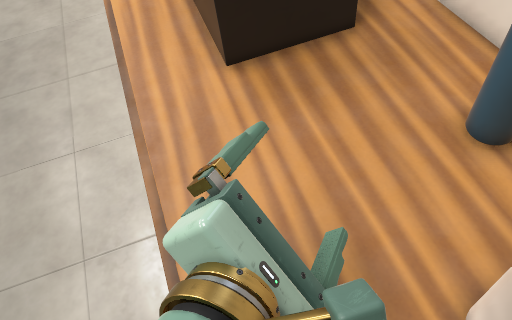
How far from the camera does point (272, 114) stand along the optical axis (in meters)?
0.658

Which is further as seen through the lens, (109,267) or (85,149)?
(85,149)

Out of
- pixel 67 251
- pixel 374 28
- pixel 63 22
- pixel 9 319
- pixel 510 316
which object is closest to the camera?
pixel 510 316

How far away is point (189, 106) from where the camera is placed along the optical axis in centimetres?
68.9

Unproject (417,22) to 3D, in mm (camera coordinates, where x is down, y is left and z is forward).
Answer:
(-270, -318, 773)

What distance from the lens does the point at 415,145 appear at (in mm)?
591

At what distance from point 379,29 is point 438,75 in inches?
6.36

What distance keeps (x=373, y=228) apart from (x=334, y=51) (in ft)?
1.222

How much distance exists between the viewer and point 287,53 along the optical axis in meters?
0.752

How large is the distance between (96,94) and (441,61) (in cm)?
190.6

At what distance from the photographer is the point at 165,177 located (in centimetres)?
59.9

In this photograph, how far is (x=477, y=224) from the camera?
19.89 inches

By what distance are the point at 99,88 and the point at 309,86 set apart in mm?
1805

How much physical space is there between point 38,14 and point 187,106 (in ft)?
8.686

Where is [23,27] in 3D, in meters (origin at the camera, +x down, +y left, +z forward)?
(-0.895, 1.571, 2.656)

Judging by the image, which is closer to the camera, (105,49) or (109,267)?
(109,267)

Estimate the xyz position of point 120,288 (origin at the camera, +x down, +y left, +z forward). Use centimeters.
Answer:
(48.1, 50.7, 147.1)

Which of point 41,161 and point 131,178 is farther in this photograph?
point 41,161

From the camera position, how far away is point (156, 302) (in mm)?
1426

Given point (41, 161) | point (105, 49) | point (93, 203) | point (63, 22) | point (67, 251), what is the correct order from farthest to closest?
point (63, 22) > point (105, 49) > point (41, 161) > point (93, 203) > point (67, 251)

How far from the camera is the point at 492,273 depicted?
46.6cm

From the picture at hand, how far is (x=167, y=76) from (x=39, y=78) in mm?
1929

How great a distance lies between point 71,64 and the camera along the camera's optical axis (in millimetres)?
2351
